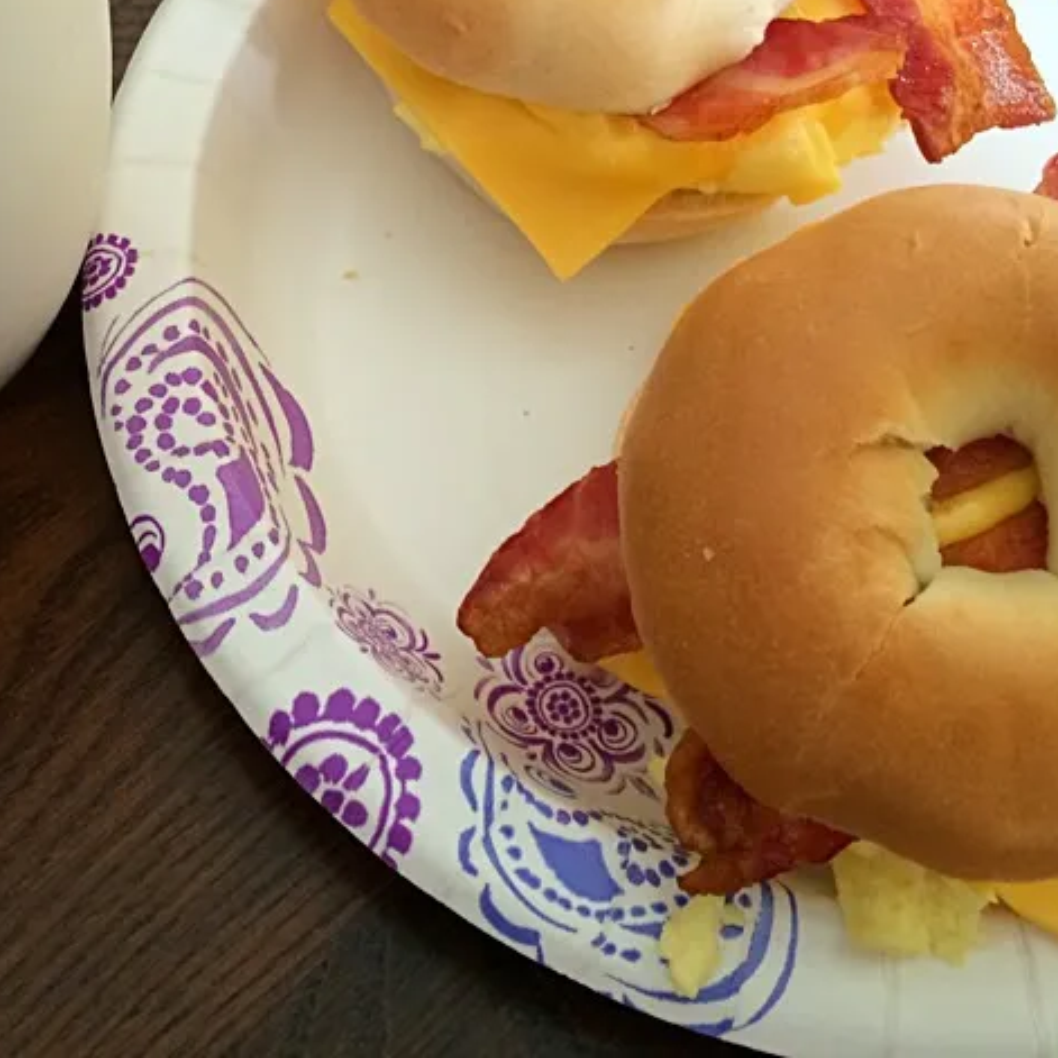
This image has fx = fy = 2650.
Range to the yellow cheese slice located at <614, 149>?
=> About 0.393 metres.
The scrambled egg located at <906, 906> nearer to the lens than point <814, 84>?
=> Yes.
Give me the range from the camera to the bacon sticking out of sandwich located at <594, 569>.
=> About 0.356 metres.
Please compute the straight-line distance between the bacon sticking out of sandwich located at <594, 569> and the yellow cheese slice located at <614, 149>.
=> About 0.069 metres.
